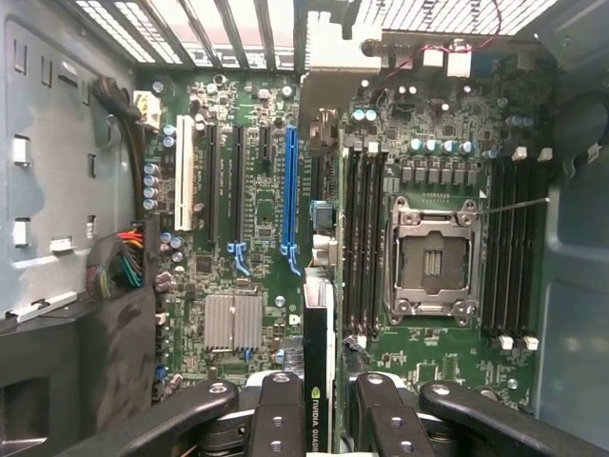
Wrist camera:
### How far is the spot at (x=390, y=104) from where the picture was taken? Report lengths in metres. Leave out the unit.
0.291

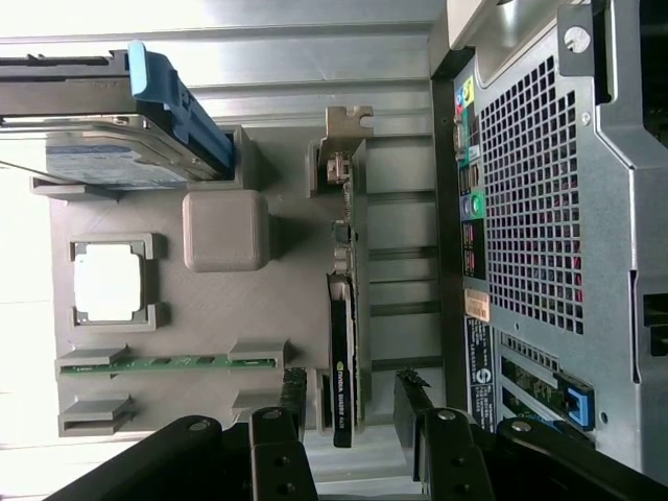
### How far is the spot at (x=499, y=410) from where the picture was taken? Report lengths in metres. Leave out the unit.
0.275

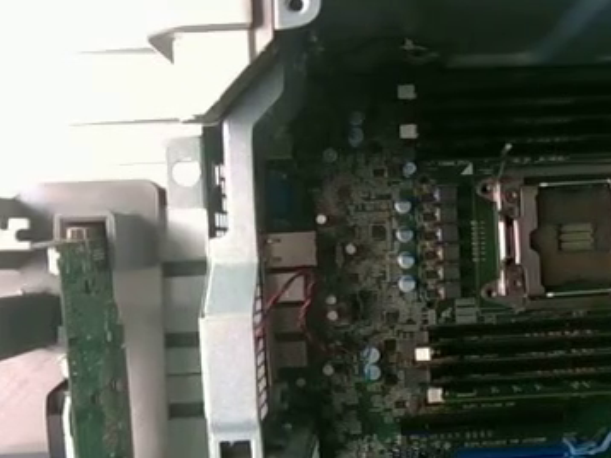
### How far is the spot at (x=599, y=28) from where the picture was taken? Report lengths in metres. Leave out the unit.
0.292

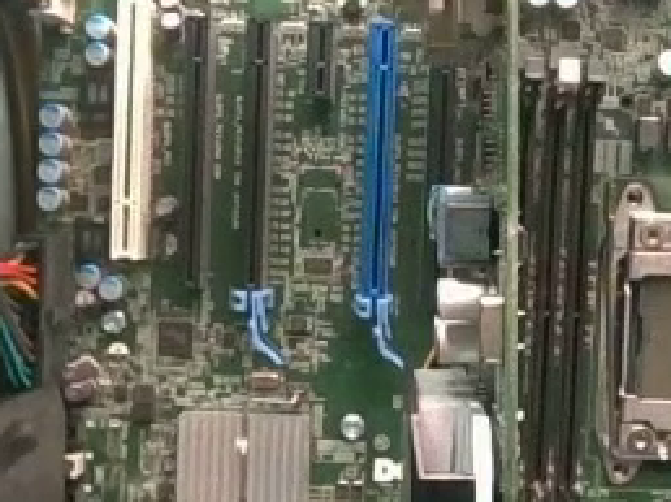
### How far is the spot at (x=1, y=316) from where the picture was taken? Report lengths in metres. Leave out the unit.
0.312

